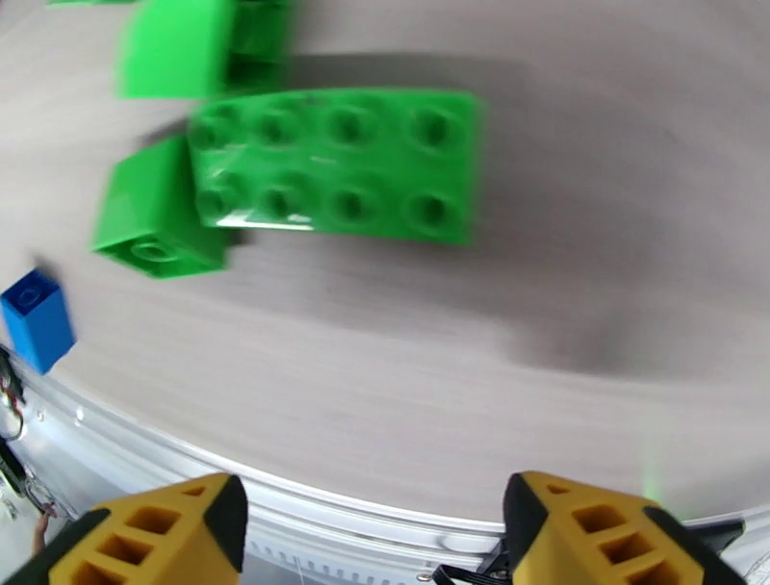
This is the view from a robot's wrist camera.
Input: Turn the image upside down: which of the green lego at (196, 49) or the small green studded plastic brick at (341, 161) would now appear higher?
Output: the small green studded plastic brick
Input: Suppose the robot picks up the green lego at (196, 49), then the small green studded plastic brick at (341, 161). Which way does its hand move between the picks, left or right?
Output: right
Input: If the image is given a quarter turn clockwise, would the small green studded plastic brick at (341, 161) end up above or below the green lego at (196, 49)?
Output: below
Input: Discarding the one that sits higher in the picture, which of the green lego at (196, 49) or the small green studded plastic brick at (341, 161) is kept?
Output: the small green studded plastic brick
